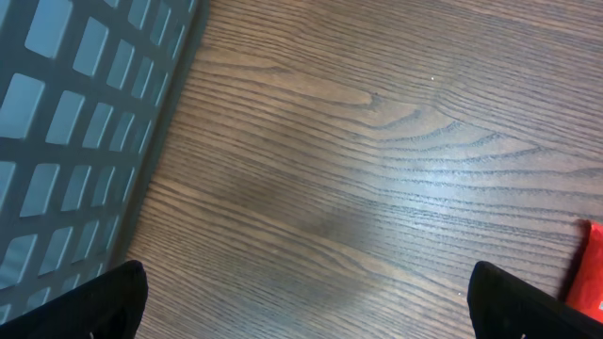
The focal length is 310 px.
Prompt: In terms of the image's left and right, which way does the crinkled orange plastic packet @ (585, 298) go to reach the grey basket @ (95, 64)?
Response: Left

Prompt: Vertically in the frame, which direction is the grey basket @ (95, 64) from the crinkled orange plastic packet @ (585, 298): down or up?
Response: Up

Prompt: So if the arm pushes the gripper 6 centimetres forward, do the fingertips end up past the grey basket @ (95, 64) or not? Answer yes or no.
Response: No

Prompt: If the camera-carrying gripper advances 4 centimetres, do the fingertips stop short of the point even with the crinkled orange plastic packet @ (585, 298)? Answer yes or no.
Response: Yes

